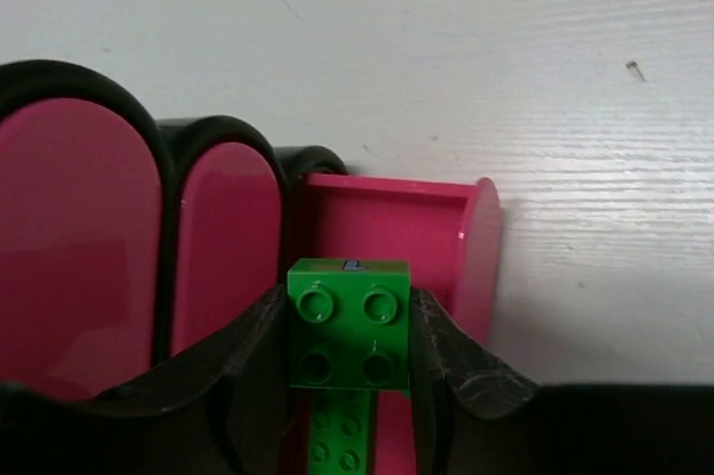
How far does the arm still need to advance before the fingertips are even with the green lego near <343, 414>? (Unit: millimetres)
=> Along the gripper's pointing direction, the green lego near <343, 414> lies ahead of the fingertips by 9 mm.
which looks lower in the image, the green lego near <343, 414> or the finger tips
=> In the image, the green lego near <343, 414> appears lower than the finger tips.
